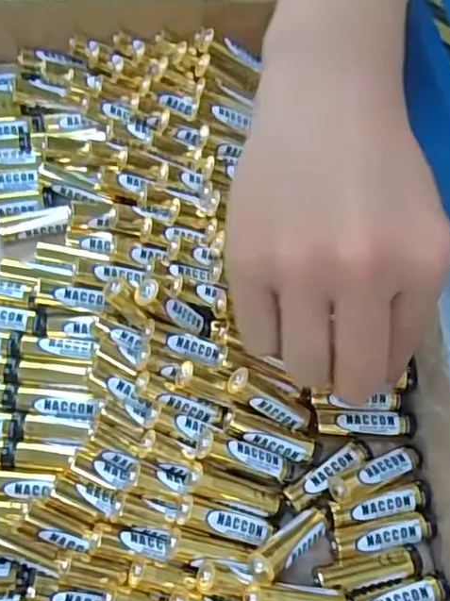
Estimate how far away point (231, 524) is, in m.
0.27
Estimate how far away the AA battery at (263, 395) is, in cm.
29.0
